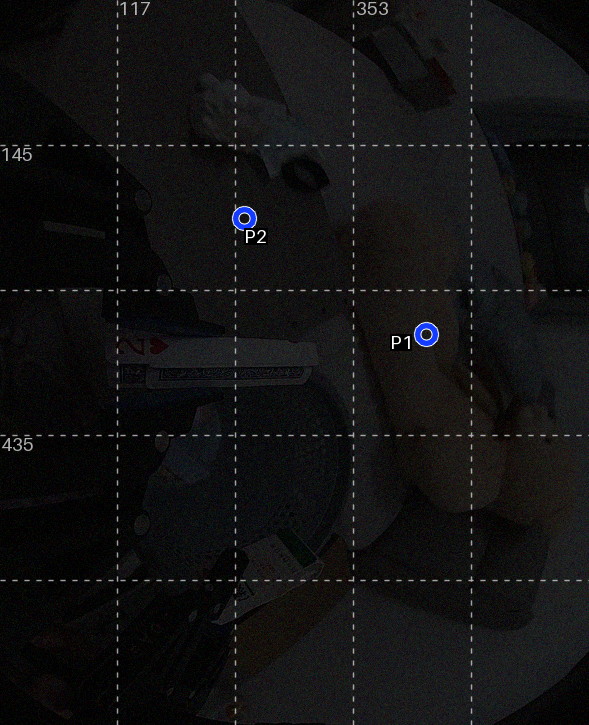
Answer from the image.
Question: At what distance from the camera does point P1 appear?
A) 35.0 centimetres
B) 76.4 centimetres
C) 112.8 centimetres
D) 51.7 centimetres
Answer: D) 51.7 centimetres

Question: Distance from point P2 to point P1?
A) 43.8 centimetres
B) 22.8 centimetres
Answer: A) 43.8 centimetres

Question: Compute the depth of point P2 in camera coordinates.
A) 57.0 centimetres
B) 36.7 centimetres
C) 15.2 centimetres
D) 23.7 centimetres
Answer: D) 23.7 centimetres

